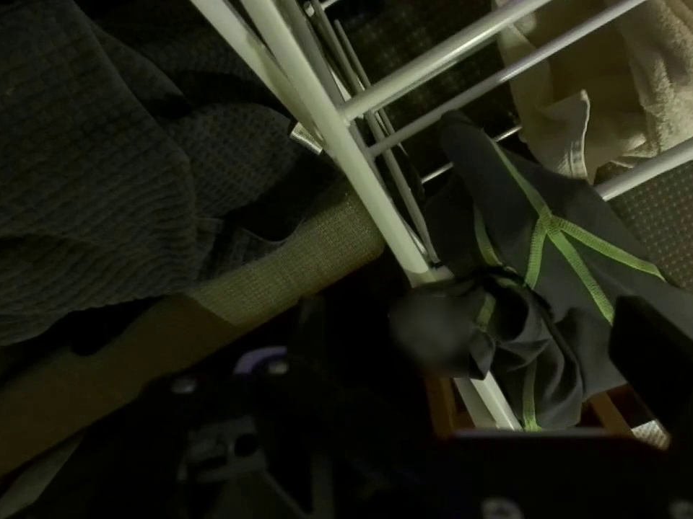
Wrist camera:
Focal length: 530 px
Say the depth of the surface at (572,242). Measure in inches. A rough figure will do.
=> 11
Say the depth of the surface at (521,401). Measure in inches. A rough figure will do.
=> 13
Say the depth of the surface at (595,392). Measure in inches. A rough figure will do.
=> 13
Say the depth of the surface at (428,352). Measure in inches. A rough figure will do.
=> 12
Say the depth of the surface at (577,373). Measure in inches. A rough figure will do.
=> 12
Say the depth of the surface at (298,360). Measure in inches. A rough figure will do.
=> 5
